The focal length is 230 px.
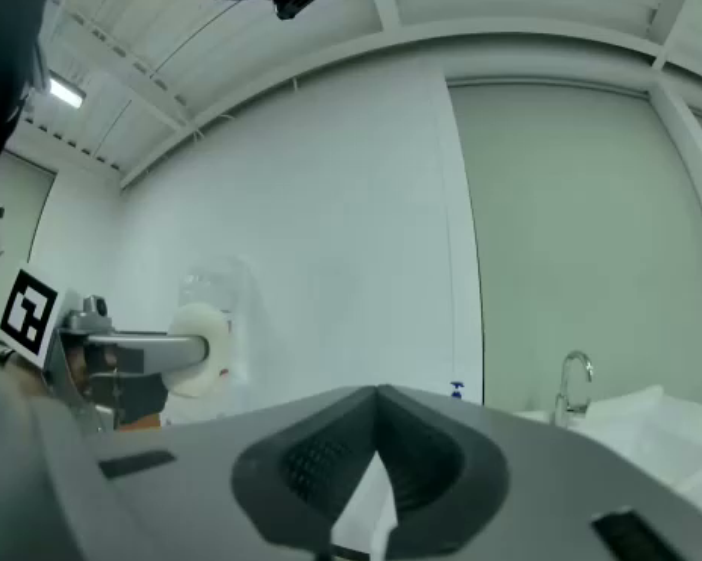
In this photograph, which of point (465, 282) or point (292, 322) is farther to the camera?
point (292, 322)

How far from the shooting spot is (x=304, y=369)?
0.879 metres

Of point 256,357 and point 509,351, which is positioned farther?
point 256,357

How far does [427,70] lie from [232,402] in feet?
6.444

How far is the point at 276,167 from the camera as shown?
45.76 inches

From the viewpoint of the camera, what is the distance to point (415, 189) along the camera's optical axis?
84.1cm

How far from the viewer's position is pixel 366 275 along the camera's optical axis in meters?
0.852

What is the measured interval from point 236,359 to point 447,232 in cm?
108.2

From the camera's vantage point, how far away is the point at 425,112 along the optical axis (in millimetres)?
887

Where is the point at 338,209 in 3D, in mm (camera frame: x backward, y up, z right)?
(-952, 305, -58)

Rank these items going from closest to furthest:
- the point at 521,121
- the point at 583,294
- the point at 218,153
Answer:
the point at 583,294 < the point at 521,121 < the point at 218,153

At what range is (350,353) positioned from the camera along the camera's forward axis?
824 millimetres

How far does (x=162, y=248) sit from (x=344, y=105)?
1.659 m

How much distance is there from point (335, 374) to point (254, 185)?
108.2 centimetres

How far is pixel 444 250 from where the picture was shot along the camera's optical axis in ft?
2.496

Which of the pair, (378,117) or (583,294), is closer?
(583,294)

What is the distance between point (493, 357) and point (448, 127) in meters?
0.993

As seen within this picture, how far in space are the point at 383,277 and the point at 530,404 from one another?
2.528ft

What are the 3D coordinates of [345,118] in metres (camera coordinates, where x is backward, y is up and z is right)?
(-1.052, 0.857, -0.041)

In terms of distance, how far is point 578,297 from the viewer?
0.663m

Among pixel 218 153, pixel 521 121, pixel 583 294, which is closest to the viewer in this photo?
pixel 583 294

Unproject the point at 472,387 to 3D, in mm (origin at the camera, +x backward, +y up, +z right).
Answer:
(-648, -357, 392)

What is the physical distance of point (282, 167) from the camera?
1.143m
